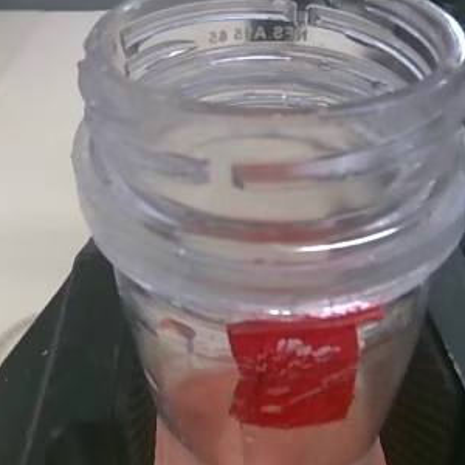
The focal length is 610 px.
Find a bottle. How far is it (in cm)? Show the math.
Location: (258, 324)
Edge pixels: (109, 257), (445, 257)
Span in pixels = 445 - 109 = 336 px
True span ≈ 3.3 cm
Depth = focal length · true span / span in pixels = 610 · 3.3 / 336 = 6.0 cm
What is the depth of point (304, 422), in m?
0.061
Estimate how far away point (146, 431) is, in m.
0.066
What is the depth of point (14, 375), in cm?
6.2
